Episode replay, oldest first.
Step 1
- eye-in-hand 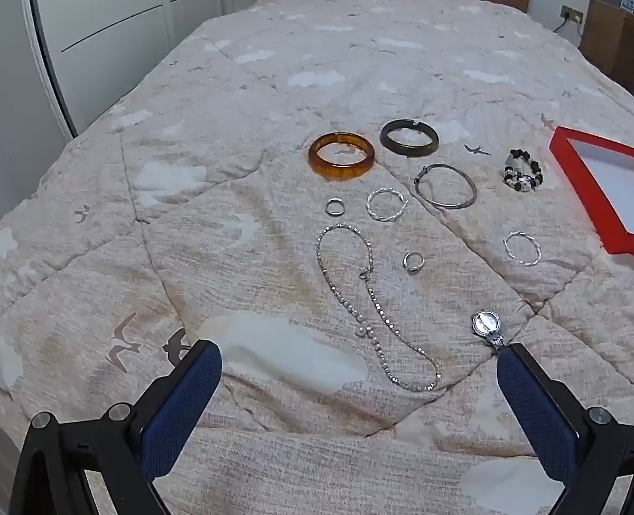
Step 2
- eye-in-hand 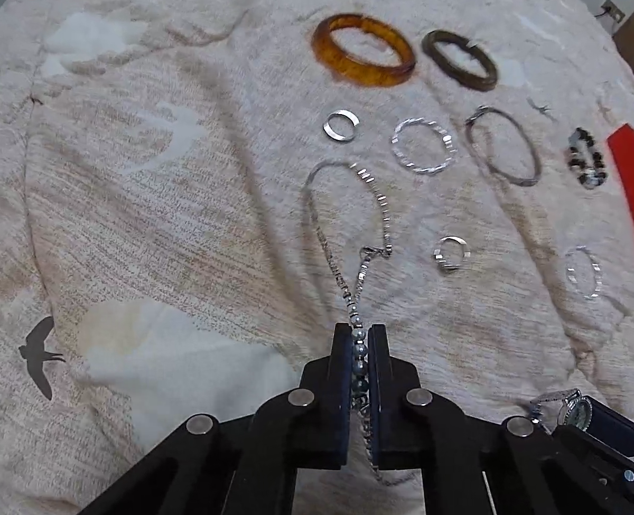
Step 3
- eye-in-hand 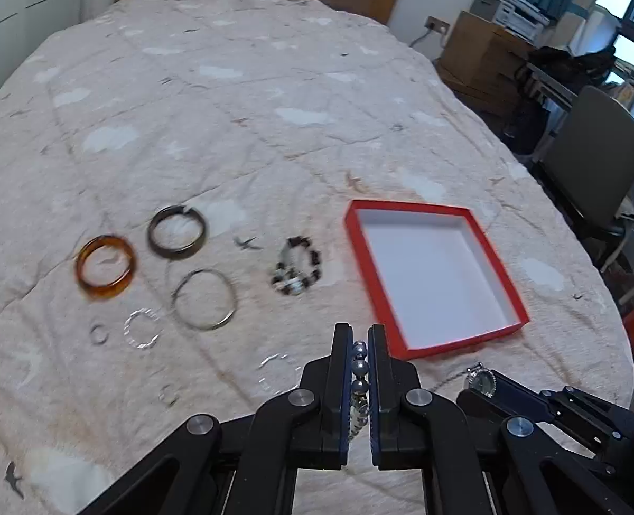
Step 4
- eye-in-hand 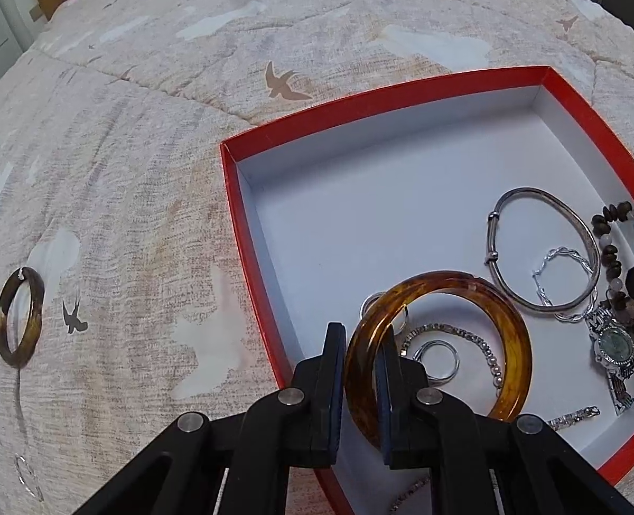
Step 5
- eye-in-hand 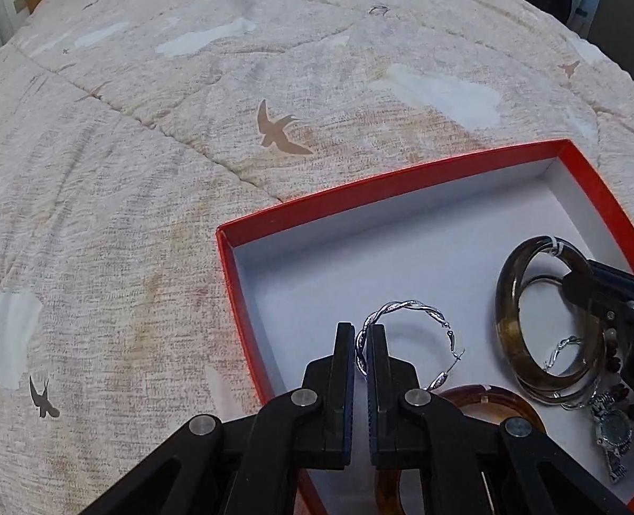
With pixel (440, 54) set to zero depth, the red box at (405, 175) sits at -11.8 centimeters.
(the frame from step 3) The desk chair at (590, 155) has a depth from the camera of 83.7 centimeters.
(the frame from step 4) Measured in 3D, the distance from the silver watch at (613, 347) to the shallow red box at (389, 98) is 16.9 centimeters.
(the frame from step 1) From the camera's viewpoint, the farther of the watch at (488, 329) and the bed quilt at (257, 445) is the watch.
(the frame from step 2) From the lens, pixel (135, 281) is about 13.6 centimeters away.
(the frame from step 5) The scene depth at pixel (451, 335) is 12.9 centimeters.
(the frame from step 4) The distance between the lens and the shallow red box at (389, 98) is 14.6 centimeters.
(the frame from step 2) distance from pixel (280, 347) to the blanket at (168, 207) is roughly 8.8 centimeters
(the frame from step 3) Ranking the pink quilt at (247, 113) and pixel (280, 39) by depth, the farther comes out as pixel (280, 39).
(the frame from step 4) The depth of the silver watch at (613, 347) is 10.3 centimeters.
